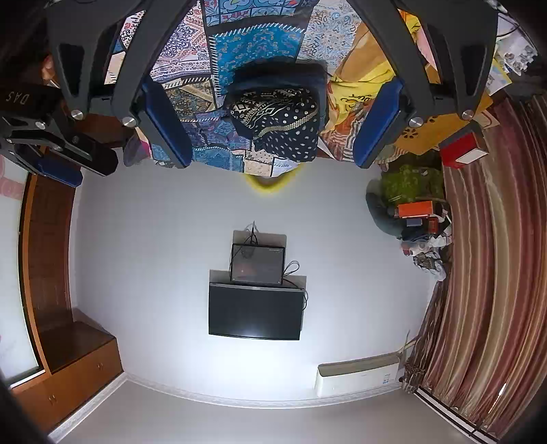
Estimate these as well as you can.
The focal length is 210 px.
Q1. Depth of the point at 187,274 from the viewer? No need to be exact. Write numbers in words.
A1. five feet

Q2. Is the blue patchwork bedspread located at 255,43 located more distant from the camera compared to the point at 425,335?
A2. no

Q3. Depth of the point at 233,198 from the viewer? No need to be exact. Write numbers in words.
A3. six feet

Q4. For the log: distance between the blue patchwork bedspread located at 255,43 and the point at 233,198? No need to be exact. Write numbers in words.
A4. four feet

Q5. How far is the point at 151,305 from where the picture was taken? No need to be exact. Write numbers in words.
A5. five feet

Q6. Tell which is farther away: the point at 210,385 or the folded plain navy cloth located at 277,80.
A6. the point at 210,385

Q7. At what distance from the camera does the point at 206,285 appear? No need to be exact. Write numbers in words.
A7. five feet

